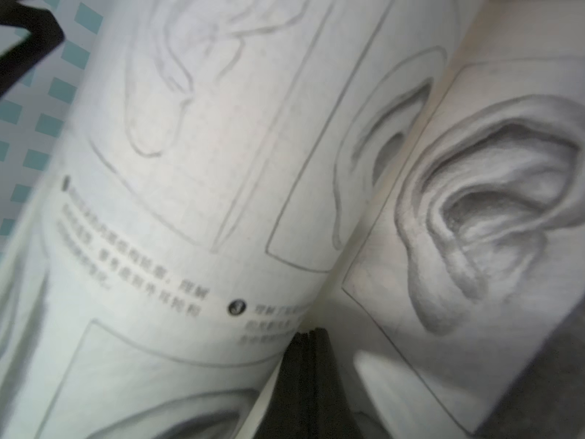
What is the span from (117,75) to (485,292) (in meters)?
0.10

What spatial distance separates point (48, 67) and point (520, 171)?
2.007 feet

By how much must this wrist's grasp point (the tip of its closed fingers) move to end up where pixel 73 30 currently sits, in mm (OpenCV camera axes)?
(-363, -335, 320)

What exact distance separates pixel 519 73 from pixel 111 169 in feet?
0.38

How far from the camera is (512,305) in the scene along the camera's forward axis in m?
0.06

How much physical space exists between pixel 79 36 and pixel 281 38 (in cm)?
57.1

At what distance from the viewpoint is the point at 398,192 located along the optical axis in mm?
88

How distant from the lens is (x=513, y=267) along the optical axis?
0.206ft

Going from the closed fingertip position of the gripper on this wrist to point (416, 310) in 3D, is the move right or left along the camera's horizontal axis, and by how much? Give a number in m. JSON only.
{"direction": "right", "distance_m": 0.033}

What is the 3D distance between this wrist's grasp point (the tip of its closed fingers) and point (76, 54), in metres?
0.58

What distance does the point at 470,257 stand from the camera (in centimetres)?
6.9

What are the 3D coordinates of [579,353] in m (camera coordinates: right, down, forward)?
(0.067, 0.029, 0.053)

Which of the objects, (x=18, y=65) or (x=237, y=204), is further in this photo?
(x=18, y=65)

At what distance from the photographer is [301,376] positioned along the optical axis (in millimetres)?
76

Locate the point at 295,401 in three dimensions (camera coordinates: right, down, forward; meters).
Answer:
(0.001, 0.044, 0.064)

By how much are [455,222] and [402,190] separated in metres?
0.02

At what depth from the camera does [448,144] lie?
7.9 centimetres

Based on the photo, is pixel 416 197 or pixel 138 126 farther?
pixel 416 197

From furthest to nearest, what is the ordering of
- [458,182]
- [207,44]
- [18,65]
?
[18,65]
[458,182]
[207,44]

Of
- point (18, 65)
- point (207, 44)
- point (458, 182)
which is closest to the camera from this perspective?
point (207, 44)

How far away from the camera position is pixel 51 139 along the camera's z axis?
44.8 centimetres

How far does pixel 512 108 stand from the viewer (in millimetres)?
70

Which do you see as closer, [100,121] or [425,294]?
[100,121]

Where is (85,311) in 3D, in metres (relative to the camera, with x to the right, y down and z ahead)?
(-0.045, 0.019, 0.057)

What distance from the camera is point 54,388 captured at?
0.201 ft

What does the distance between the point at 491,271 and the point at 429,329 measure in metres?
0.02

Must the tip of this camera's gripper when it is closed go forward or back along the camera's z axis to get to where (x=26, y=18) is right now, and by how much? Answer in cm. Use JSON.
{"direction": "forward", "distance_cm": 5.5}
